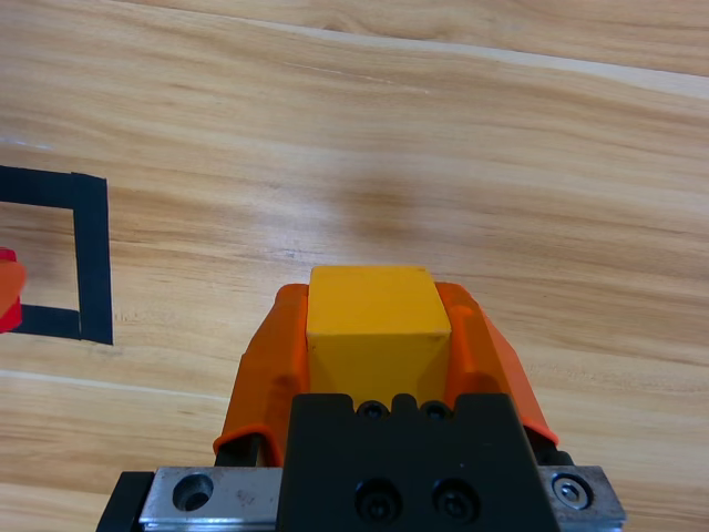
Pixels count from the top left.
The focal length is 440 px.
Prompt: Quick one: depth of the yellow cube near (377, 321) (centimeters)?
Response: Close to 12.1cm.

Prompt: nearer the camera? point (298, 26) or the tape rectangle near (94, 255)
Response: Point (298, 26) sits closer.

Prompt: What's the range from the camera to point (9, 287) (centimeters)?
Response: 19.5cm from the camera.

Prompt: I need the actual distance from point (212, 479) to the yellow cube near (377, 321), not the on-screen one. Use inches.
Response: Around 2.3in.

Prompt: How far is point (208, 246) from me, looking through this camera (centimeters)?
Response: Looks like 24.8cm.

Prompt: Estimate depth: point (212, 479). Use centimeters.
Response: It's 7.9cm away.

